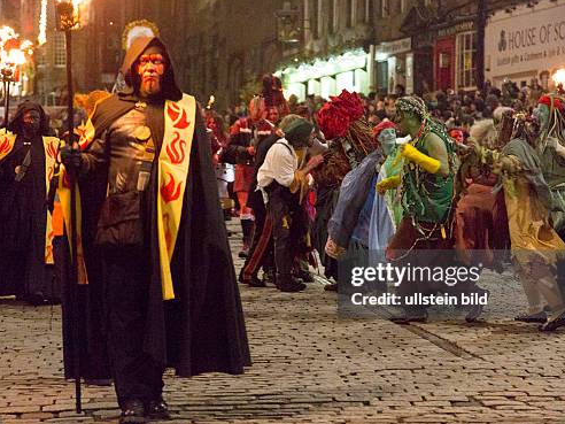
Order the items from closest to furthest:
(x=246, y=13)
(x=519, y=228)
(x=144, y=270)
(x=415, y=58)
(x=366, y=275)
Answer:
(x=144, y=270) → (x=519, y=228) → (x=366, y=275) → (x=415, y=58) → (x=246, y=13)

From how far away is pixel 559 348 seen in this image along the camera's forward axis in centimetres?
981

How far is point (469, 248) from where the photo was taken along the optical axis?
11385mm

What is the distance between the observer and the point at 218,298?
729 cm

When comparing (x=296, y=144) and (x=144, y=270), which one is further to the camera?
(x=296, y=144)

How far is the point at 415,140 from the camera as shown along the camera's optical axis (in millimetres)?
10949

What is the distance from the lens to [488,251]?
11.7m

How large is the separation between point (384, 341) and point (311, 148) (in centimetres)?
464

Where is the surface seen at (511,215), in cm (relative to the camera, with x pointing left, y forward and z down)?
(-177, 1088, 3)

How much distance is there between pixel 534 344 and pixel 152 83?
4.13m

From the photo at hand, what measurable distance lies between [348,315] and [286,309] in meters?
0.69

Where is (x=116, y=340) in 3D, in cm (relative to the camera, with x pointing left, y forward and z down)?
(83, 706, 65)

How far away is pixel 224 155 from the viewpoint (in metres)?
16.8

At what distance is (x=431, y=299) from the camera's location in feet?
37.6

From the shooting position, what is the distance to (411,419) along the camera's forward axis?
24.0 feet

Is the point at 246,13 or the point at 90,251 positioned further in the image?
the point at 246,13

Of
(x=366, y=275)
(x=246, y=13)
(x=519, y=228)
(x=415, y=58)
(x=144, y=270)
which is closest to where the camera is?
(x=144, y=270)

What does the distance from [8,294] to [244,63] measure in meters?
51.3

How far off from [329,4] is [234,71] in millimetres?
18637

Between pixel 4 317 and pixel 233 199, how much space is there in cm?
1166

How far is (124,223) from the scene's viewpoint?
7.04 m

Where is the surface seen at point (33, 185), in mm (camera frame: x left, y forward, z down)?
(2319, 13111, -246)

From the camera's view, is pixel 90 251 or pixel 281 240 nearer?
pixel 90 251
